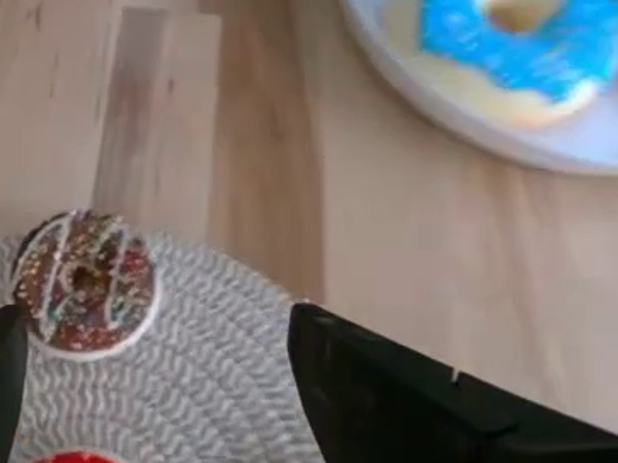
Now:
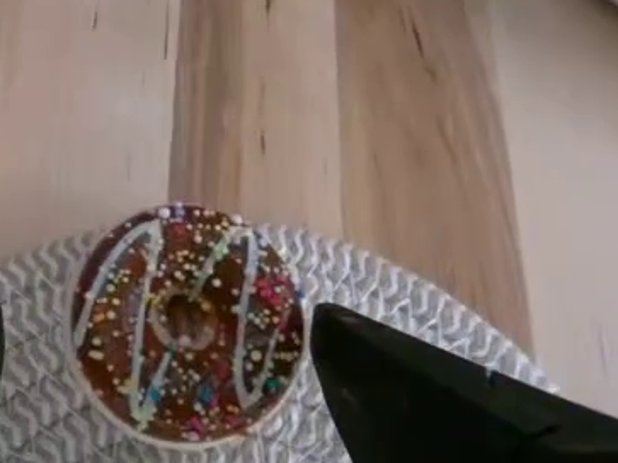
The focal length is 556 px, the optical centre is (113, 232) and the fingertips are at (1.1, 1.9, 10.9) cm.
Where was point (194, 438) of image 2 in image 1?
[79, 347]
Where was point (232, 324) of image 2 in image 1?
[108, 282]
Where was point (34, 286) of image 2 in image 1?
out of view
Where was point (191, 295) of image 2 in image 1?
[89, 267]
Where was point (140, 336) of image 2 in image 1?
[51, 285]
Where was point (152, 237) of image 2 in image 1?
[62, 227]
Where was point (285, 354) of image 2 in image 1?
[139, 301]
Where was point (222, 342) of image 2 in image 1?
[101, 292]
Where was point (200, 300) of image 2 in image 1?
[94, 270]
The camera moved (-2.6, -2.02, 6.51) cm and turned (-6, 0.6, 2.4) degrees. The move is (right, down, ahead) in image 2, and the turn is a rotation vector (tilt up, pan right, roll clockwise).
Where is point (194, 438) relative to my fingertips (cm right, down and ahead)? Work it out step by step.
Match in image 1: (79, 347)
Lens distortion: small
With the camera's turn undone = (79, 347) rotated by (6, -0.6, -2.4) degrees = (77, 289)
Disparity in y = 289 - 438 = -149 px
Pixels from centre = 289 - 232 = 57 px
Depth = (focal length · move down - pixels from centre · move ahead) / disparity = (556 · (-2.02) - 57 · 6.51) / (-149) = (-1123.12 - 371.07) / (-149) = -1494.19 / (-149) = 10.0 cm
Right of the camera = (x - centre x) · depth / focal length = (194 - 113) · 10.0 / 556 = 1.5 cm
Down from the camera = (y - centre y) · depth / focal length = (438 - 232) · 10.0 / 556 = 3.7 cm
Offset = (right, down, depth) - fingertips = (1.5, 3.7, 10.0) - (1.1, 1.9, 10.9) = (0.4, 1.8, -0.9) cm
Between the fingers? maybe
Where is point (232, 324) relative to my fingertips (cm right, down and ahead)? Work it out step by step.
Match in image 1: (108, 282)
Lens distortion: small
With the camera's turn undone = (108, 282) rotated by (6, -0.6, -2.4) degrees = (103, 224)
Disparity in x = 103 - 232 = -129 px
Pixels from centre = 103 - 113 = -10 px
Depth = (focal length · move right - pixels from centre · move ahead) / disparity = (556 · (-2.6) - (-10) · 6.51) / (-129) = (-1445.6 - (-65.1)) / (-129) = -1380.5 / (-129) = 10.7 cm
Right of the camera = (x - centre x) · depth / focal length = (232 - 113) · 10.7 / 556 = 2.3 cm
Down from the camera = (y - centre y) · depth / focal length = (324 - 232) · 10.7 / 556 = 1.8 cm
Offset = (right, down, depth) - fingertips = (2.3, 1.8, 10.7) - (1.1, 1.9, 10.9) = (1.2, -0.1, -0.2) cm
Between the fingers? yes
